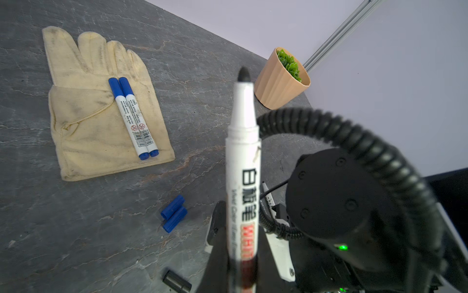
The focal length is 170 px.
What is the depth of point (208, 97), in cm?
39.5
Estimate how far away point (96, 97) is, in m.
0.247
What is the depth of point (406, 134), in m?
0.537
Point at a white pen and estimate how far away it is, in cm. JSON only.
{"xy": [243, 152], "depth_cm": 5.5}
